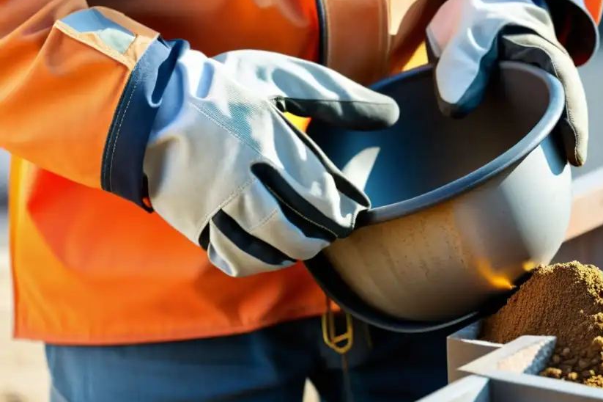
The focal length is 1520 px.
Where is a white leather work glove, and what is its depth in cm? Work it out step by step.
Pixel: (256, 158)
Opposite edges: (198, 243), (315, 66)
Apparent size = √((315 − 198)² + (243 − 66)²) = 212 px
True size ≈ 13.1 cm
Depth = focal length × true size ÷ apparent size = 1520 × 13.1 ÷ 212 = 93.9 cm
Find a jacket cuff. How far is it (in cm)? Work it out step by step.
Pixel: (137, 122)
Opposite edges: (118, 196), (161, 38)
Apparent size = √((161 − 118)² + (196 − 38)²) = 164 px
True size ≈ 10.0 cm
Depth = focal length × true size ÷ apparent size = 1520 × 10.0 ÷ 164 = 92.7 cm
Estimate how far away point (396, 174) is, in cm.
109.6
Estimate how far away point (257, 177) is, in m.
0.923
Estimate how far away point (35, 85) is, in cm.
94.3
